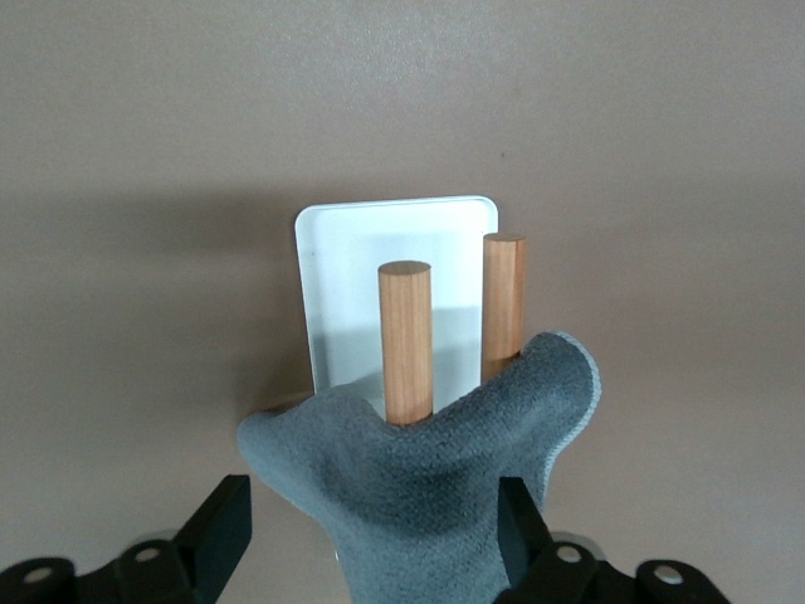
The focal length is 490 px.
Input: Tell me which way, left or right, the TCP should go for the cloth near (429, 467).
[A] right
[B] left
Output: A
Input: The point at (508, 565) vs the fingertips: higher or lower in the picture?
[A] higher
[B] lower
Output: B
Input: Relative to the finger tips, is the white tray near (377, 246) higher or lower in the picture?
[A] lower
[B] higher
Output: B
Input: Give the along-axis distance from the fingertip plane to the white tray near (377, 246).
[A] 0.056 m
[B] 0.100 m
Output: B
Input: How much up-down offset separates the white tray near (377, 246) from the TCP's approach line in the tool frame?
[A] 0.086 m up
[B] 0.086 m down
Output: A
